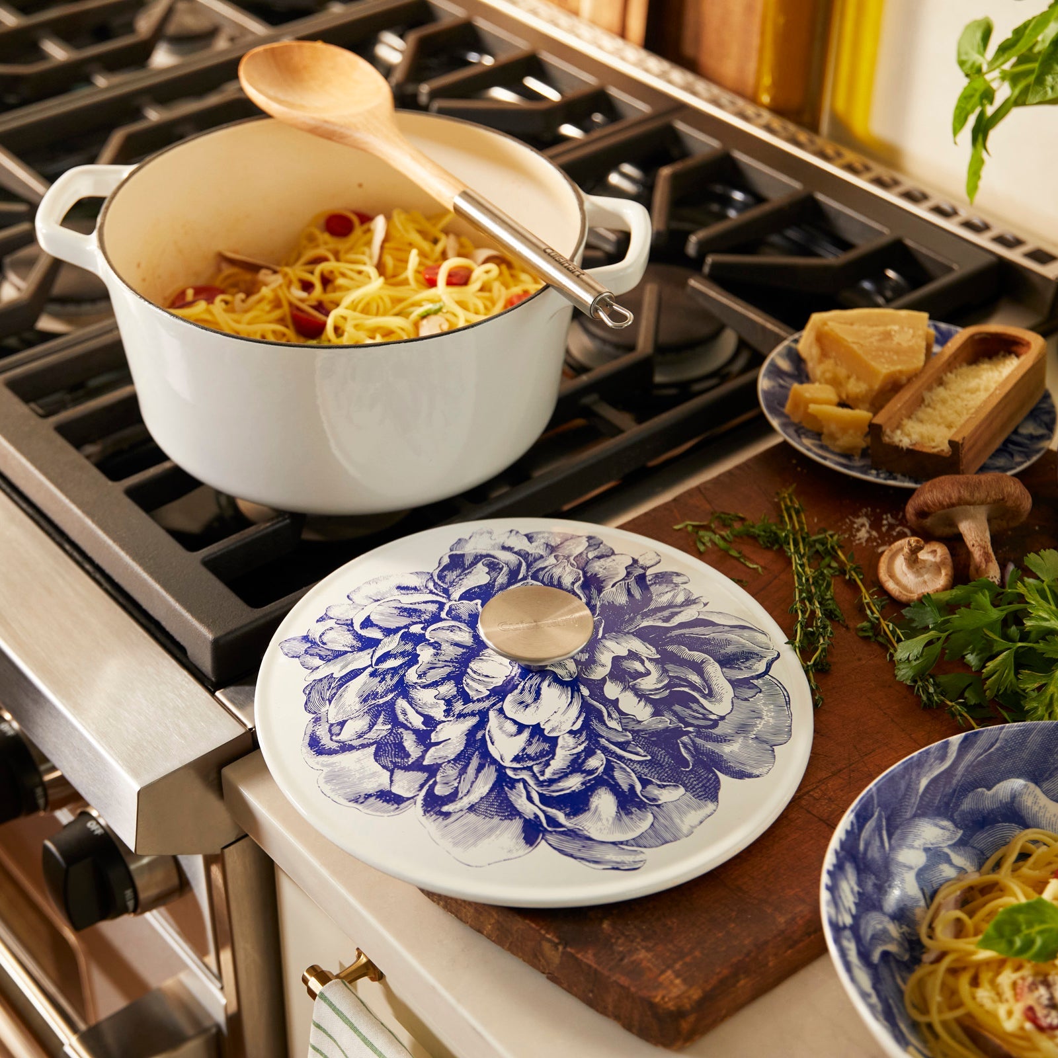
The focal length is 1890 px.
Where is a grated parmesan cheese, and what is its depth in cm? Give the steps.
Location: (950, 405)
Edges: (900, 447), (1013, 354)
Size in pixels = √((1013 − 900)² + (447 − 354)²) = 146 px
Physical size ≈ 7.6 cm
Distance = focal length × physical size / size in pixels = 1890 × 7.6 / 146 = 98.4 cm
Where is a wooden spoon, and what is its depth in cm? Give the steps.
Location: (373, 129)
Edges: (255, 50), (629, 323)
Size in pixels = √((629 − 255)² + (323 − 50)²) = 463 px
Physical size ≈ 25.2 cm
Distance = focal length × physical size / size in pixels = 1890 × 25.2 / 463 = 102.9 cm
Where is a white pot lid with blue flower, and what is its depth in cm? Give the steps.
Location: (544, 730)
Edges: (256, 701), (811, 730)
Size in pixels = √((811 − 256)² + (730 − 701)²) = 556 px
Physical size ≈ 24.5 cm
Distance = focal length × physical size / size in pixels = 1890 × 24.5 / 556 = 83.3 cm
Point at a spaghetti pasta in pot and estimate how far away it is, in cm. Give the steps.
Location: (359, 283)
Edges: (168, 305), (530, 273)
Size in pixels = √((530 − 168)² + (305 − 273)²) = 363 px
Physical size ≈ 19.8 cm
Distance = focal length × physical size / size in pixels = 1890 × 19.8 / 363 = 103.1 cm
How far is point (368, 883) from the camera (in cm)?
81.3
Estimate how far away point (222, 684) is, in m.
0.89
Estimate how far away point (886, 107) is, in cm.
132.6
